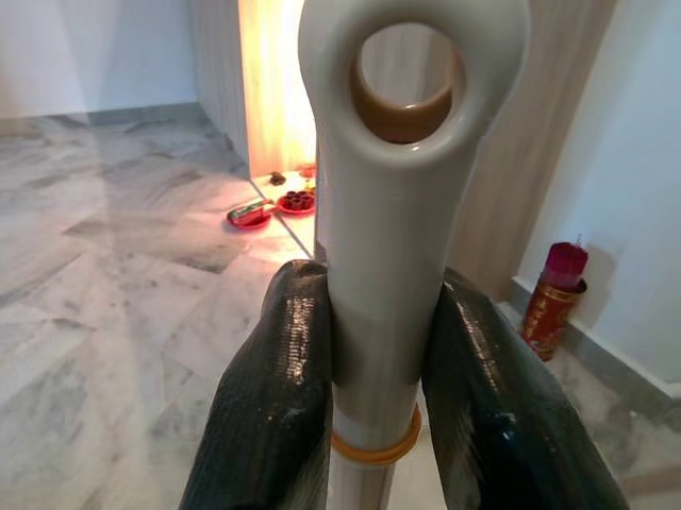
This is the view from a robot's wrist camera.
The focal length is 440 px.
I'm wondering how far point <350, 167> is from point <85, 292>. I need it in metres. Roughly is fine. Approx. 1.34 m
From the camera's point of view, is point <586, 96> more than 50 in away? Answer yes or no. No
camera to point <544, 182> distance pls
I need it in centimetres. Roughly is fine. Approx. 103 cm
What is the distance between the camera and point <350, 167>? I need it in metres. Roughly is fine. Approx. 0.06 m
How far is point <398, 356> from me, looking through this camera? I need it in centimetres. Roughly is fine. Approx. 8 cm
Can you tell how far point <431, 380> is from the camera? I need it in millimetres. Approx. 80 mm
